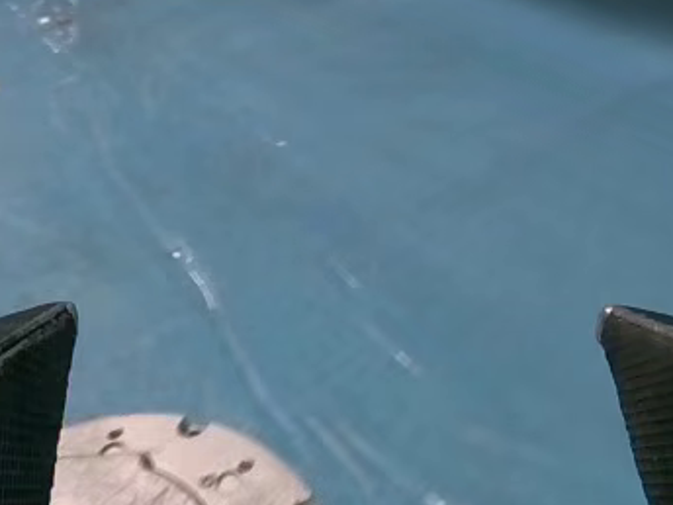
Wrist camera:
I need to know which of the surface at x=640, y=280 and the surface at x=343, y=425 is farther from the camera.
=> The surface at x=640, y=280.
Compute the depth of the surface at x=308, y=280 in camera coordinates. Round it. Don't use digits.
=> Twenty-five centimetres.
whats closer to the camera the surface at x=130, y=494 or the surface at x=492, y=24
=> The surface at x=130, y=494.
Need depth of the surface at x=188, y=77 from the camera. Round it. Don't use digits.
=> Thirty-eight centimetres.
